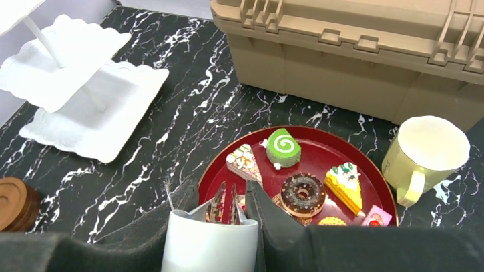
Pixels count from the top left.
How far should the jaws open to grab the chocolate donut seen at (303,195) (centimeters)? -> 6.5
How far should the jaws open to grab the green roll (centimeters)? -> 5.3
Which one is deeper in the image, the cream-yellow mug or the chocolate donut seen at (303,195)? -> chocolate donut
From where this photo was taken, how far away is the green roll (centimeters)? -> 47.6
